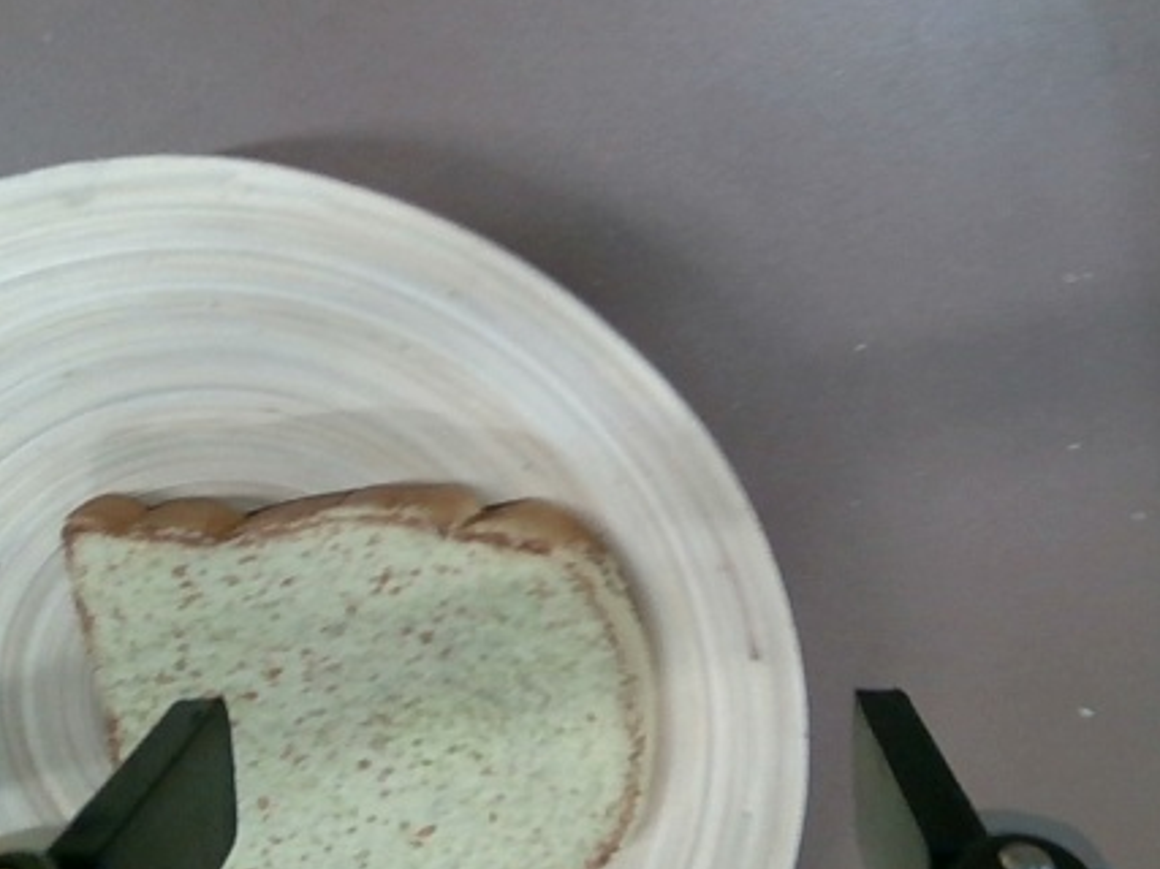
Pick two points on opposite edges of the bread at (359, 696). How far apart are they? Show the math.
True size ~ 14.4 cm
Endpoints: (103, 712), (654, 678)
Size in the image = sqrt((654 - 103)**2 + (712 - 678)**2) = 552 px
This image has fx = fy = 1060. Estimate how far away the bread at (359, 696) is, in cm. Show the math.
Depth = focal length * true size / size in the image = 1060 * 14.4 / 552 = 27.7 cm
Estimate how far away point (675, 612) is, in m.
0.26
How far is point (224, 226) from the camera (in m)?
0.24
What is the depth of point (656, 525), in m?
0.26
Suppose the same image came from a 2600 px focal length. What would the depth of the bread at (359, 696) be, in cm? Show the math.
Depth = focal length * true size / size in the image = 2600 * 14.4 / 552 = 67.8 cm
